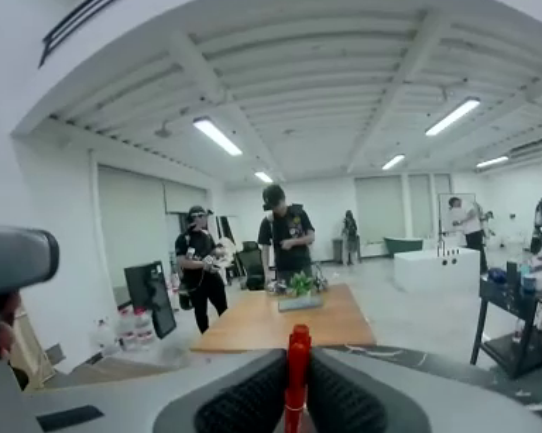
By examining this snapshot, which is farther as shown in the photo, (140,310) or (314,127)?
(314,127)

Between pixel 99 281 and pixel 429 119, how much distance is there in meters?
5.929

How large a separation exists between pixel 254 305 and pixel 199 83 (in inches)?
90.04

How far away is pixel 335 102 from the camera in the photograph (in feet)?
9.255

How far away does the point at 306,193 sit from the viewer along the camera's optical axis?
20.157ft

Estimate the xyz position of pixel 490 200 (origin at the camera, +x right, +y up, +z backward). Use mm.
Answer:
(6341, 669, -4395)

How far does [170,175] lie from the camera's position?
4.507 metres

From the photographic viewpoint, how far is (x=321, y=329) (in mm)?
1130

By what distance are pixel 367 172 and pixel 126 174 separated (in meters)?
5.810

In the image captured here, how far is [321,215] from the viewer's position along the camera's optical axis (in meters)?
6.039

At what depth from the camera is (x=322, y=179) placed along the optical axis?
19.810 feet

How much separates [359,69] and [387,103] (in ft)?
2.648

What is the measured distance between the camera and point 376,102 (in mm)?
2777

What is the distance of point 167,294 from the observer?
123.55 inches

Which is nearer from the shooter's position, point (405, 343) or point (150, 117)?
point (405, 343)

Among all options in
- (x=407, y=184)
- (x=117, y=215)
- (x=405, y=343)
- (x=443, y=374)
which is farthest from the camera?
(x=407, y=184)

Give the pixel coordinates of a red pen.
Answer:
(292, 405)

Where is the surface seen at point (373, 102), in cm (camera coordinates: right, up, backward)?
(145.4, 172.5, -277.4)
